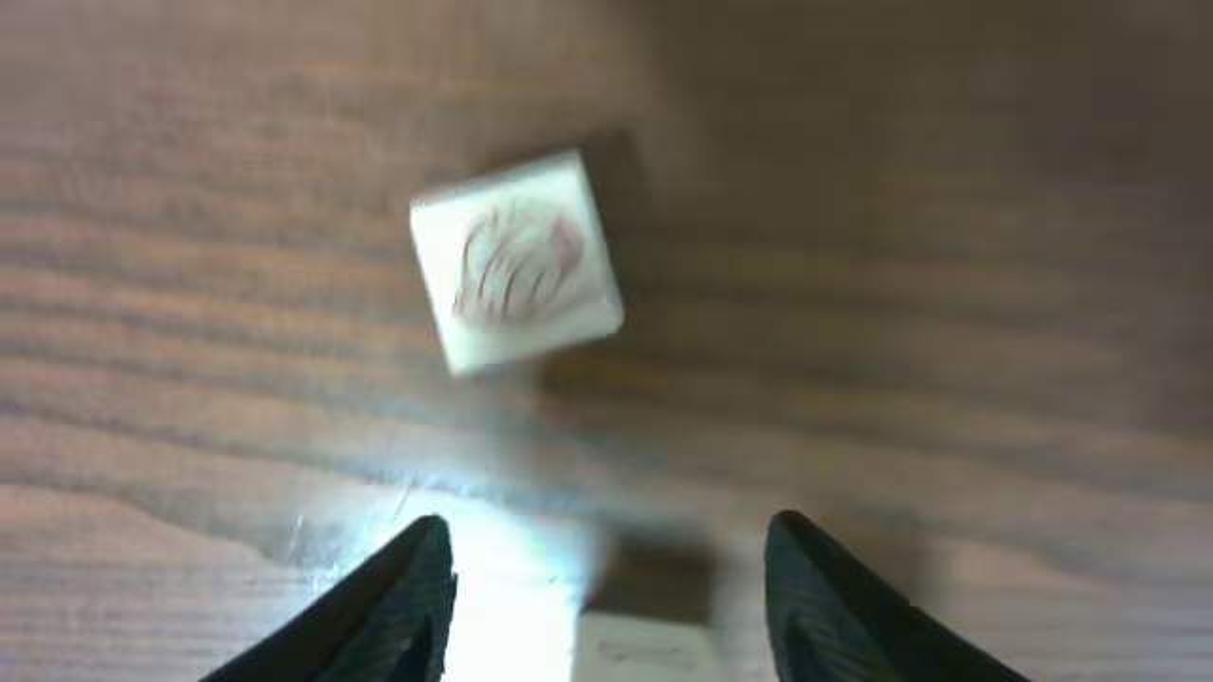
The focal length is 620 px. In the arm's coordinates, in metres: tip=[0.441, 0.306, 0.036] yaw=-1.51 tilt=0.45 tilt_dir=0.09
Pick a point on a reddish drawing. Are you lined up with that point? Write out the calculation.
Reddish drawing: at (516, 264)
Going straight down, the gripper lands at: (602, 500)
Gap right in the picture ≈ -0.015 m
Gap up in the picture ≈ 0.047 m
Picture right, in the arm's axes = (cos(yaw), sin(yaw)) = (cos(-1.51), sin(-1.51)) = (0.061, -0.998)
Picture up, in the arm's axes = (-sin(yaw), cos(yaw)) = (0.998, 0.061)
Move = gap right · picture right + gap up · picture up = -0.015 · (0.061, -0.998) + 0.047 · (0.998, 0.061) = (0.046, 0.018) m
Goal = tip + move = (0.441, 0.306) + (0.046, 0.018) = (0.487, 0.324) m
Length of the move = √(0.046² + 0.018²) = 0.049 m
Lined up (within 0.02 m)? 0.049 ≥ 0.02, so no
